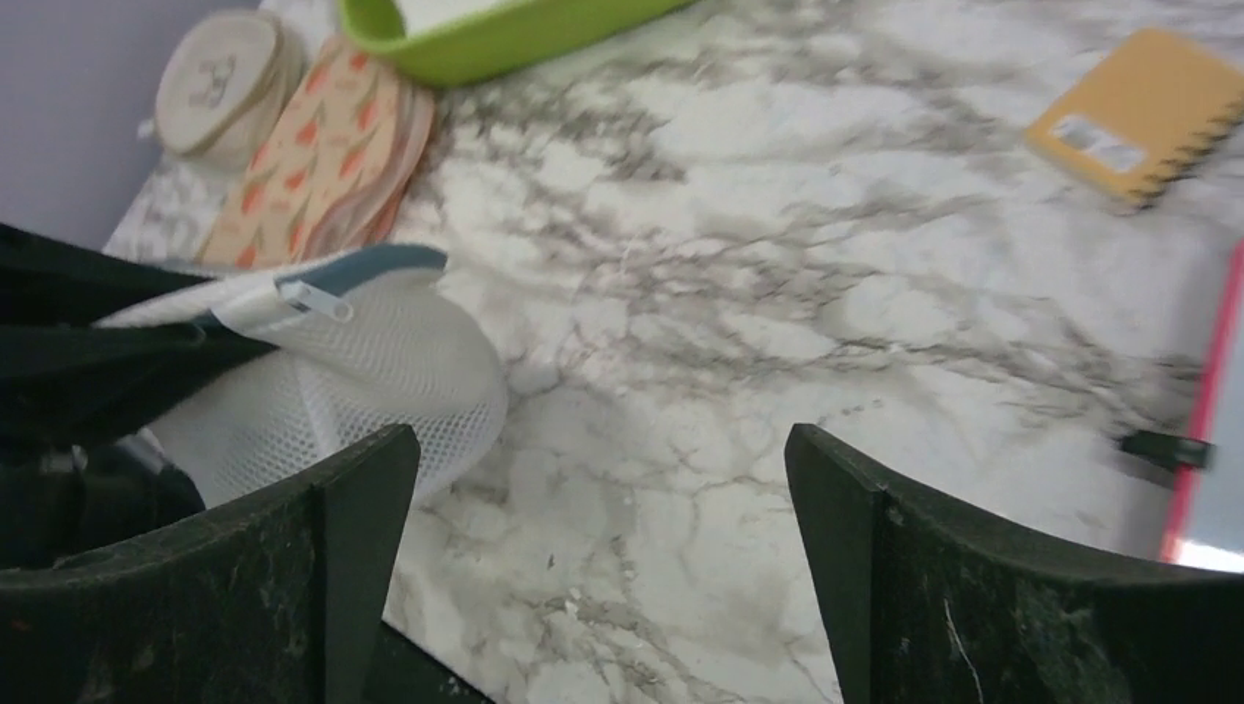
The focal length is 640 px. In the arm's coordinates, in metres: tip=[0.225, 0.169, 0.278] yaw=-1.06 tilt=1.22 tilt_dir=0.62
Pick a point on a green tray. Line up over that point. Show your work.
Green tray: at (481, 40)
Going straight down, the gripper lands at: (739, 520)
Error right in the picture ~ -0.165 m
Error up in the picture ~ 0.362 m
Picture right, in the arm's axes = (cos(yaw), sin(yaw)) = (cos(-1.06), sin(-1.06)) = (0.489, -0.872)
Picture up, in the arm's axes = (-sin(yaw), cos(yaw)) = (0.872, 0.489)
Move = error right * picture right + error up * picture up = -0.165 * (0.489, -0.872) + 0.362 * (0.872, 0.489) = (0.235, 0.321) m
New position = tip + move = (0.225, 0.169) + (0.235, 0.321) = (0.460, 0.490) m
Distance to move = sqrt(0.235**2 + 0.321**2) = 0.398 m
Lined up to begin with (within 0.02 m)? 0.398 >= 0.02, so no
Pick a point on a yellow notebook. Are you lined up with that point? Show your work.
Yellow notebook: at (1146, 113)
Going straight down, the gripper lands at: (739, 520)
Error right in the picture ~ 0.264 m
Error up in the picture ~ 0.229 m
Picture right, in the arm's axes = (cos(yaw), sin(yaw)) = (cos(-1.06), sin(-1.06)) = (0.489, -0.872)
Picture up, in the arm's axes = (-sin(yaw), cos(yaw)) = (0.872, 0.489)
Move = error right * picture right + error up * picture up = 0.264 * (0.489, -0.872) + 0.229 * (0.872, 0.489) = (0.329, -0.118) m
New position = tip + move = (0.225, 0.169) + (0.329, -0.118) = (0.554, 0.051) m
Distance to move = sqrt(0.329**2 + (-0.118)**2) = 0.350 m
Lined up (within 0.02 m)? 0.350 >= 0.02, so no
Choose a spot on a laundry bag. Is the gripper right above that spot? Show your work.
Laundry bag: at (382, 360)
Going straight down, the gripper lands at: (739, 520)
Error right in the picture ~ -0.121 m
Error up in the picture ~ 0.055 m
Picture right, in the arm's axes = (cos(yaw), sin(yaw)) = (cos(-1.06), sin(-1.06)) = (0.489, -0.872)
Picture up, in the arm's axes = (-sin(yaw), cos(yaw)) = (0.872, 0.489)
Move = error right * picture right + error up * picture up = -0.121 * (0.489, -0.872) + 0.055 * (0.872, 0.489) = (-0.011, 0.132) m
New position = tip + move = (0.225, 0.169) + (-0.011, 0.132) = (0.214, 0.301) m
Distance to move = sqrt((-0.011)**2 + 0.132**2) = 0.132 m
Lined up (within 0.02 m)? 0.132 >= 0.02, so no
